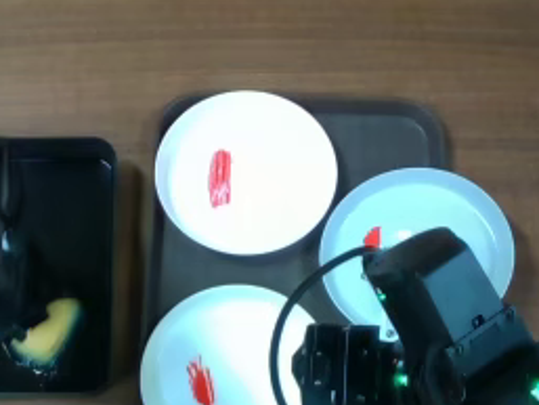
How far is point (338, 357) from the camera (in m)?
0.675
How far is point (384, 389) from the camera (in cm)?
65.9
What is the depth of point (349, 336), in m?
0.659
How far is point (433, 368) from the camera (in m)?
0.603
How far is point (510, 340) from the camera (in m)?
0.551
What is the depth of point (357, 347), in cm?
65.7
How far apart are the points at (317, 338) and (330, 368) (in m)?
0.023
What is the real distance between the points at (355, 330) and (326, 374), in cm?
3.9
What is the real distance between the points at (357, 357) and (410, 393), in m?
0.048
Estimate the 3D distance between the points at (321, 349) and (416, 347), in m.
0.105
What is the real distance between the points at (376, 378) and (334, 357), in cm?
3.3
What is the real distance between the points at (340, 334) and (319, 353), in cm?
2.1
